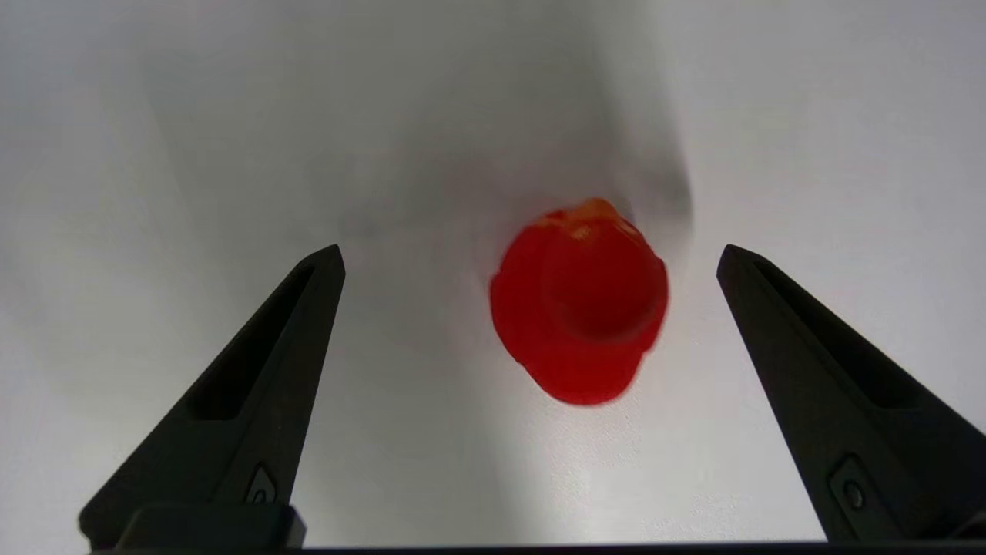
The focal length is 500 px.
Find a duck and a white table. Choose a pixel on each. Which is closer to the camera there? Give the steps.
Duck: at (579, 304), depth ≈ 10.1 cm
White table: at (192, 139), depth ≈ 12.4 cm
Compare the depths: 10.1 < 12.4
Answer: duck
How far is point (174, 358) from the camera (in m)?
0.133
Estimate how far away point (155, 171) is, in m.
0.124
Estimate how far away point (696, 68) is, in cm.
13.4
